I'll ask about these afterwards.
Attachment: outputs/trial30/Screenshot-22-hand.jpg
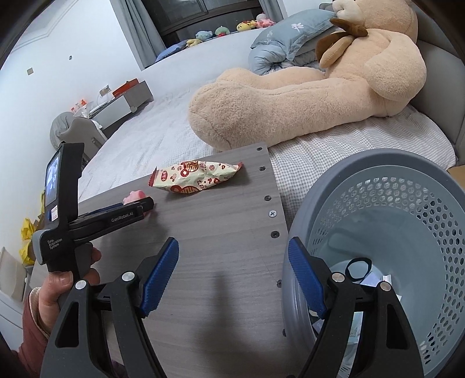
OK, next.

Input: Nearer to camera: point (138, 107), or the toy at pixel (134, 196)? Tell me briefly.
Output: It's the toy at pixel (134, 196).
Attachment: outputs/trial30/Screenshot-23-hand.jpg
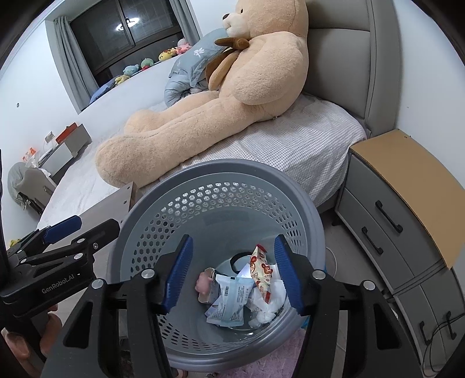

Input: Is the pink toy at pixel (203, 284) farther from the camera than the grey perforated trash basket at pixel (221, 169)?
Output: yes
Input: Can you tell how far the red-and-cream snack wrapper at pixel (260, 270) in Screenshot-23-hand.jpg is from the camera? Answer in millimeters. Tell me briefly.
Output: 324mm or so.
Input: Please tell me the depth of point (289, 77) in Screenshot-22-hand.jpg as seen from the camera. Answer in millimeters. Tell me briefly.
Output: It's roughly 524mm from the lens.
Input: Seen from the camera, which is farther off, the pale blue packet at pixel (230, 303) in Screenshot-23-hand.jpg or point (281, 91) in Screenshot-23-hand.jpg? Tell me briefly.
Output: Point (281, 91) in Screenshot-23-hand.jpg, I'd say.
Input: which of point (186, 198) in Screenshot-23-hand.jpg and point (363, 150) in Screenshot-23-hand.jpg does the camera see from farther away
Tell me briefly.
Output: Point (363, 150) in Screenshot-23-hand.jpg, I'd say.
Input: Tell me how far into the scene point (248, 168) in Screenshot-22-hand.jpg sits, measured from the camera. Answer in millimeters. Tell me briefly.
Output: 238mm or so.
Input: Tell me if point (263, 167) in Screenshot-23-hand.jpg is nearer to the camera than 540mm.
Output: yes
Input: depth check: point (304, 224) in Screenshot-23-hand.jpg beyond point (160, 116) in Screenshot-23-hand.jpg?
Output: no
